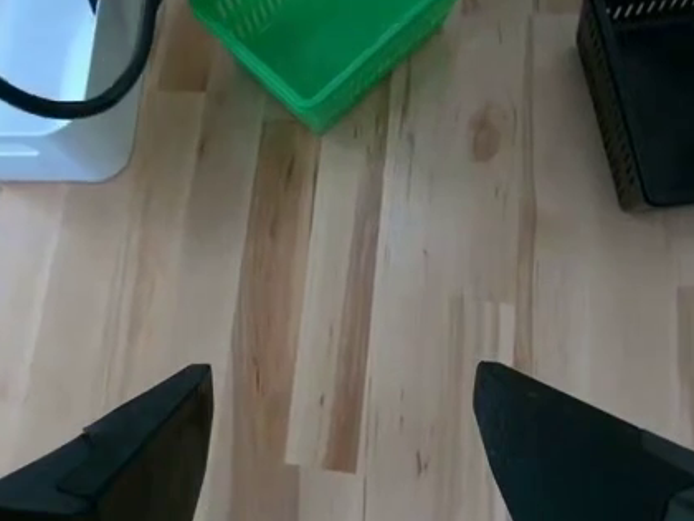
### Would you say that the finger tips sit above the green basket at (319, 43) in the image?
no

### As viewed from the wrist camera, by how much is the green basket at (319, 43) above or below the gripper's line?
up by 0.096m

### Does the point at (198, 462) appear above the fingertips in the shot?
no

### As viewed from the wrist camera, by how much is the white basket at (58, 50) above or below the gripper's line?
up by 0.095m

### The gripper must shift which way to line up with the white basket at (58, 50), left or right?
left

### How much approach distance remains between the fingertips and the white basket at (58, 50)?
roughly 0.354m

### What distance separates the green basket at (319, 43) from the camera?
roughly 0.383m

